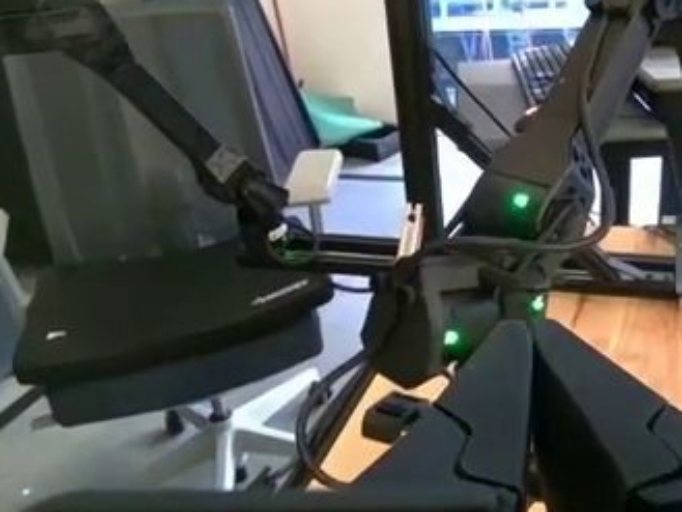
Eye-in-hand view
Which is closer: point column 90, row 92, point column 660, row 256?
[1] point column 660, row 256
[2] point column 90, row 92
1
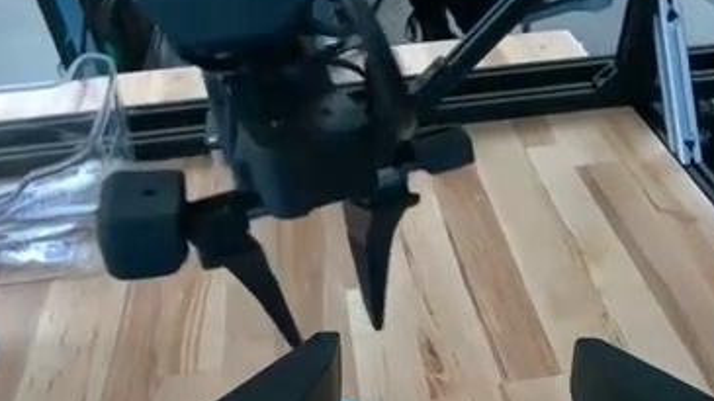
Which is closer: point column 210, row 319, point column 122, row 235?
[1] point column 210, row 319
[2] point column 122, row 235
2
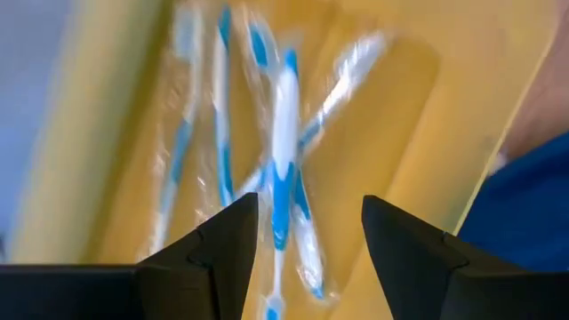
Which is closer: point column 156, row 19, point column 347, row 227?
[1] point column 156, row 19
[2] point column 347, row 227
1
